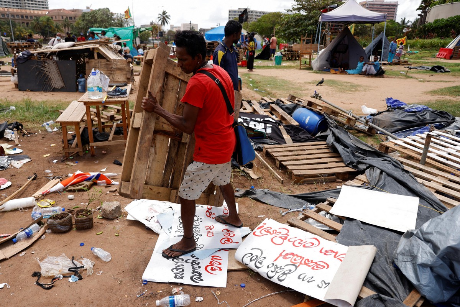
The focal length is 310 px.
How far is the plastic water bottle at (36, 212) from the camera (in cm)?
353.5
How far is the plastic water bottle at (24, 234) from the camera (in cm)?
321.1
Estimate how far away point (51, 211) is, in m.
3.63
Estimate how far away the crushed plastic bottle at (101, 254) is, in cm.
292.6
